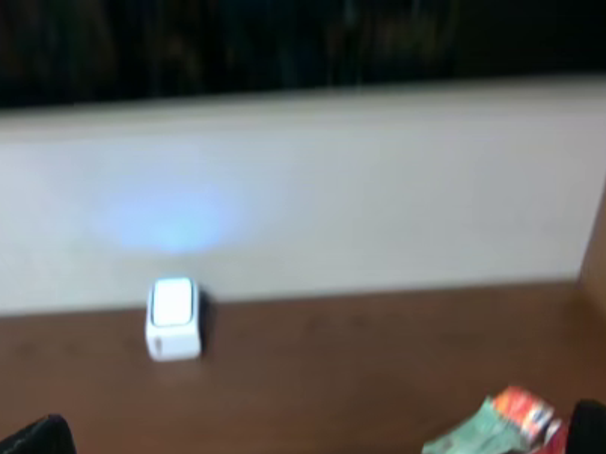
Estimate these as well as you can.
Query: Does hugging the left side of the frame give less or more clearance from the scanner than hugging the right side?
Result: Less
Query: Is a right pan the correct fix for the scanner being off-centre?
Result: No
